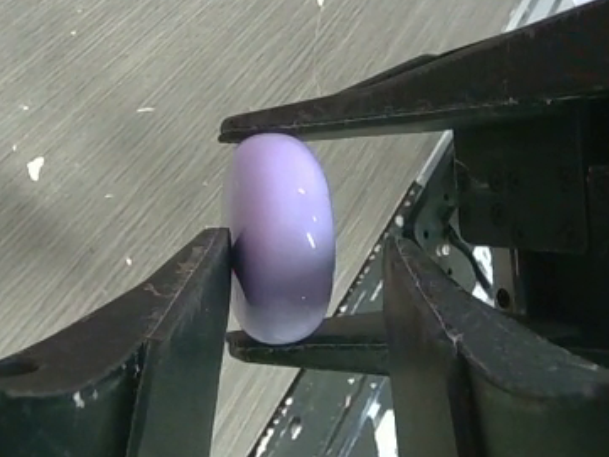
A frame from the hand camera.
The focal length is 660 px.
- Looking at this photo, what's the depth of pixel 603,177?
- 6.3 in
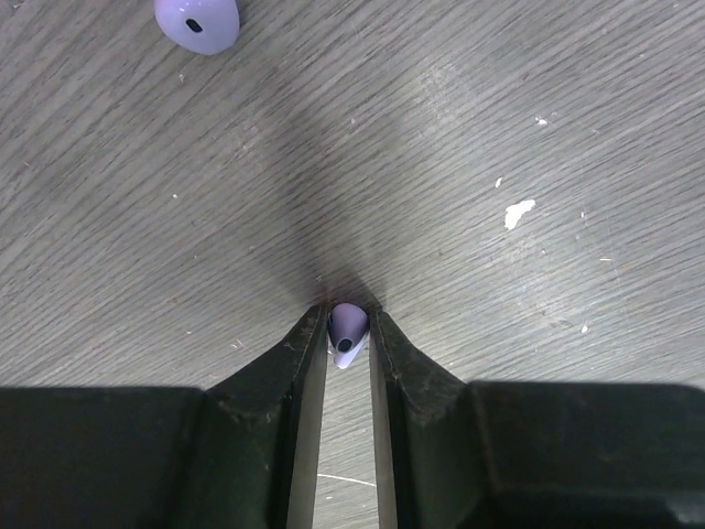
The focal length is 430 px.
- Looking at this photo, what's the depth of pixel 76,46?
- 3.7 in
